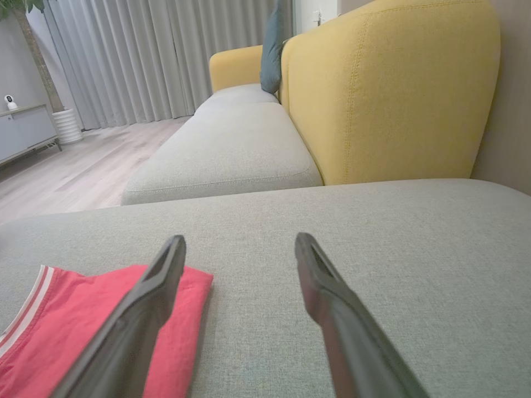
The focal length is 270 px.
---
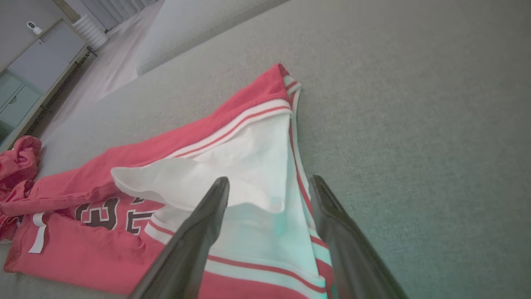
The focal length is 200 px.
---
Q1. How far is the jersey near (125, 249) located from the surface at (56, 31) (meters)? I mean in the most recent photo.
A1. 3.257 meters.

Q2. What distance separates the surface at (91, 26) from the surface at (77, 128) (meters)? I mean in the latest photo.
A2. 3.404 meters.

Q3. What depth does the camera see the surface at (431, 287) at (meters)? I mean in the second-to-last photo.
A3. 0.285 meters.

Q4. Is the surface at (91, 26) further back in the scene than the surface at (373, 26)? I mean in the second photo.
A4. Yes.

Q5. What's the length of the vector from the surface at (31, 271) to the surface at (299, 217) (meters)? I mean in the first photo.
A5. 0.405 meters.

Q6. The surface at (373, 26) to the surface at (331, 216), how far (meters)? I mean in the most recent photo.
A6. 0.231 meters.

